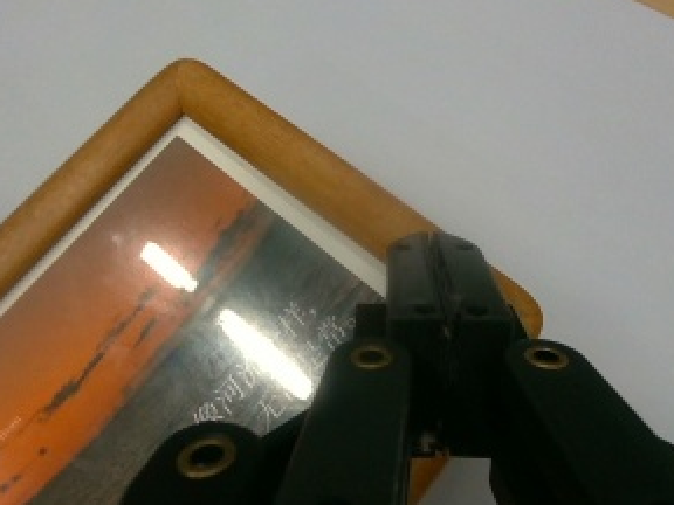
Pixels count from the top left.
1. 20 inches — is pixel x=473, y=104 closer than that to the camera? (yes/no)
Yes.
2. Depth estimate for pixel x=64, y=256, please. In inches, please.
5.2 inches.
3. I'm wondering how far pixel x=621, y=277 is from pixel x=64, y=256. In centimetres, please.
17.4 centimetres.
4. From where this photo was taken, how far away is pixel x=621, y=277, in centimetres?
17.3 centimetres.
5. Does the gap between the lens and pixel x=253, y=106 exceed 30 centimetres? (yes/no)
No.
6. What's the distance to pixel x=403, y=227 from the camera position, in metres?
0.098 metres.
